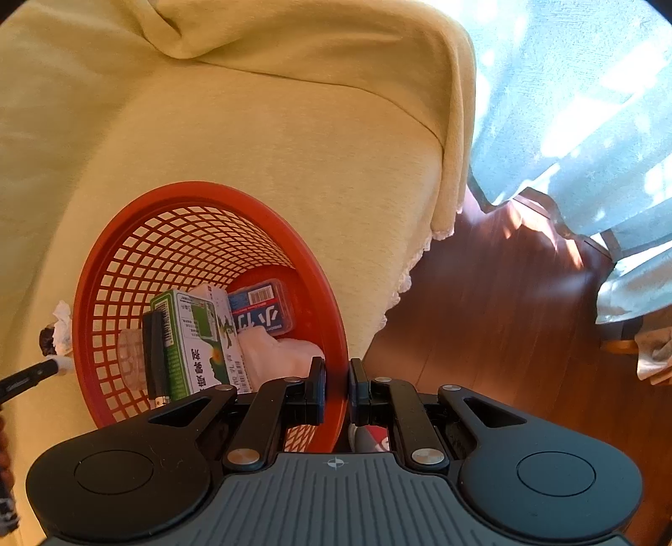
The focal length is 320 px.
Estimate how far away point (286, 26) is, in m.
0.329
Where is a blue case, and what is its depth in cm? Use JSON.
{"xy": [263, 311], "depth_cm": 30.7}
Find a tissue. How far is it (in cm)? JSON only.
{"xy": [63, 324], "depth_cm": 31.8}
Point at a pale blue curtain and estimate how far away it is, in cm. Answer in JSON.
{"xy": [567, 105], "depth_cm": 33.1}
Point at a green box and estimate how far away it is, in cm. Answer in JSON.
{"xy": [198, 340], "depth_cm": 23.1}
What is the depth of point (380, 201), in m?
0.380
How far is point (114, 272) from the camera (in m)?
0.183
